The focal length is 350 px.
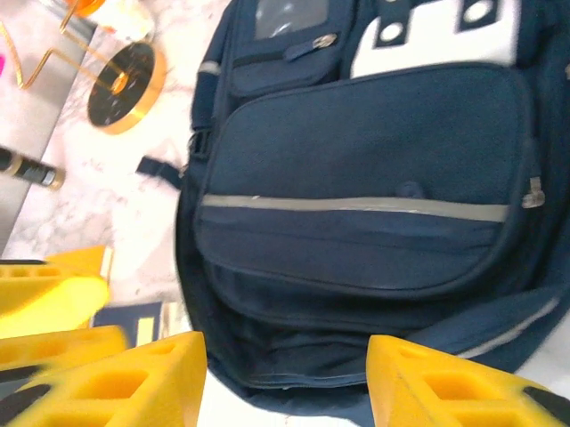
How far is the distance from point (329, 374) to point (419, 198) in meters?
0.112

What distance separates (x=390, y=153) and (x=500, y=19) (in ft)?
0.366

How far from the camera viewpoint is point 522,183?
18.1cm

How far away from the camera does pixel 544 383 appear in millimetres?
212

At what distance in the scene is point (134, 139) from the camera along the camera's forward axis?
506mm

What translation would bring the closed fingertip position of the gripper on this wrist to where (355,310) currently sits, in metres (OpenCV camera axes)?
(0.042, 0.021, 0.118)

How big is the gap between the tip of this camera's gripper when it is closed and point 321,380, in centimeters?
11.5

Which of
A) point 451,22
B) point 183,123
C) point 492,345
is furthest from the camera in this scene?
point 183,123

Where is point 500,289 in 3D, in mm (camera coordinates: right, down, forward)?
(110, 37, 177)

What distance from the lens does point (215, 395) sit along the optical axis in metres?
0.316

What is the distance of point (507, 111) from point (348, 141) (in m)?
0.096

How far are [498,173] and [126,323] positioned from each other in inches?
14.78

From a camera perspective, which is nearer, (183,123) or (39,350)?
(39,350)

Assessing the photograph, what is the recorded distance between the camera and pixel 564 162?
182mm

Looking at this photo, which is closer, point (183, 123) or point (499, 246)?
point (499, 246)

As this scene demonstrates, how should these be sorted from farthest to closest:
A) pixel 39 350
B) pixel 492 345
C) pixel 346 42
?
1. pixel 346 42
2. pixel 492 345
3. pixel 39 350

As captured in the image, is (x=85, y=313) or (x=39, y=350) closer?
(x=39, y=350)

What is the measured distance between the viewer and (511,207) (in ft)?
0.585

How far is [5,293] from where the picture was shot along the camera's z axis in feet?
0.542

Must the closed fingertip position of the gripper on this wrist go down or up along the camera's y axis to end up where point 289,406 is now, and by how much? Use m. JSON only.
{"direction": "down", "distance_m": 0.087}

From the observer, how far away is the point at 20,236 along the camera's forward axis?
58.3 cm

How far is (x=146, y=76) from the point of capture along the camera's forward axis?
504 millimetres

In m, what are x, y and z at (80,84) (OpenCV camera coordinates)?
(-0.383, -0.248, 0.650)

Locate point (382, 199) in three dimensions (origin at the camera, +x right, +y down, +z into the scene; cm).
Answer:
(6.0, -1.0, 21.6)

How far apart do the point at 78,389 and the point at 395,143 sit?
0.214m

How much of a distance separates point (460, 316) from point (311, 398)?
0.344ft

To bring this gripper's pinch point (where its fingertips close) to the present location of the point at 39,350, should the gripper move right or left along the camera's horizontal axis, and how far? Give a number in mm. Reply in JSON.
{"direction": "left", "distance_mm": 91}
